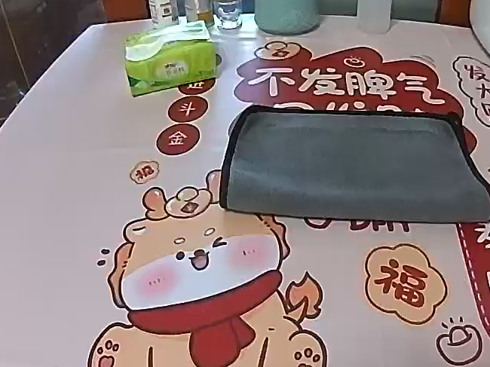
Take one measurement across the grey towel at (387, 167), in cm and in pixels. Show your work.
True size ≈ 30.2 cm
Edges: (223, 160), (479, 172)
Size in the image = sqrt((479 - 223)^2 + (172 - 160)^2) = 256 px
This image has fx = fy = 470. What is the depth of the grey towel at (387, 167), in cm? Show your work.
Distance = focal length * true size / size in the image = 470 * 30.2 / 256 = 55.4 cm
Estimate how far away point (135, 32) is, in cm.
80.1
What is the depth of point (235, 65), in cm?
70.0
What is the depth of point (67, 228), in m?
0.487
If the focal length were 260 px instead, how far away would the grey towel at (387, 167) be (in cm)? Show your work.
Distance = focal length * true size / size in the image = 260 * 30.2 / 256 = 30.7 cm
